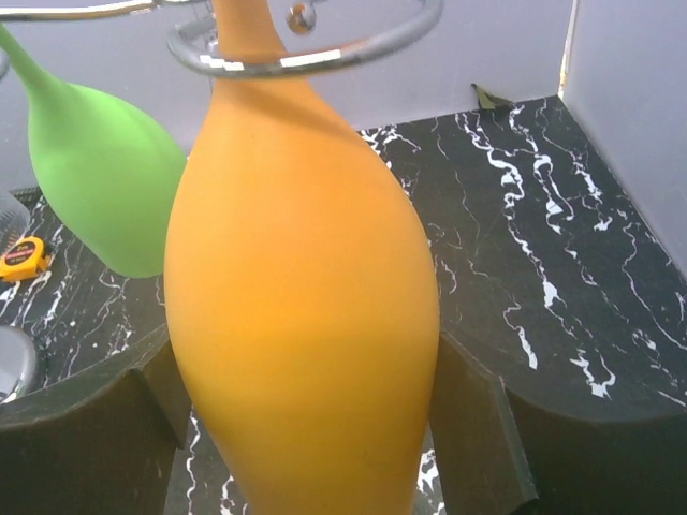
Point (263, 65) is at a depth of 8 cm.
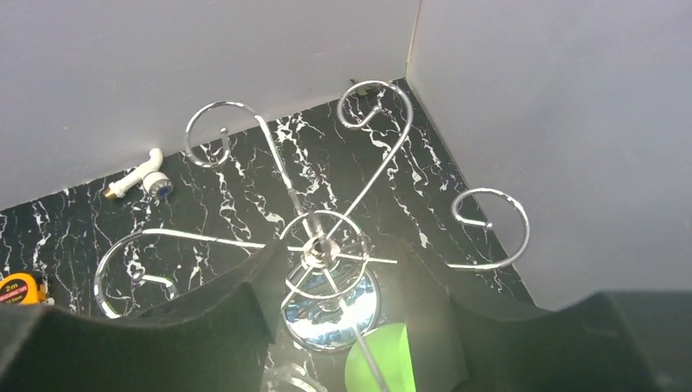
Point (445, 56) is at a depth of 53 cm.
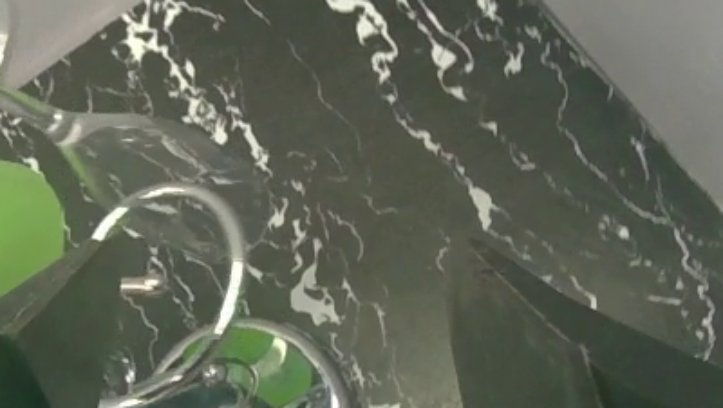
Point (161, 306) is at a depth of 54 cm.
